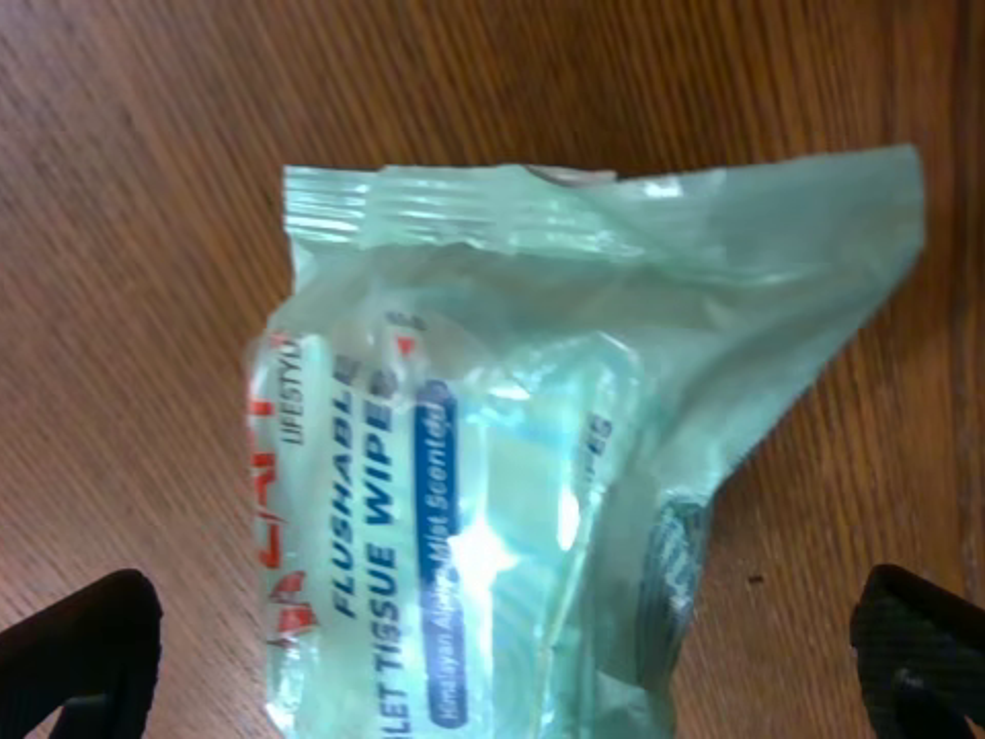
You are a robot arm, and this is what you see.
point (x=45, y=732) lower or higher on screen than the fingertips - lower
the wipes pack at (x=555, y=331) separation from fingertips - 48mm
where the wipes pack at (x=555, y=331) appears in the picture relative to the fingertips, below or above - above
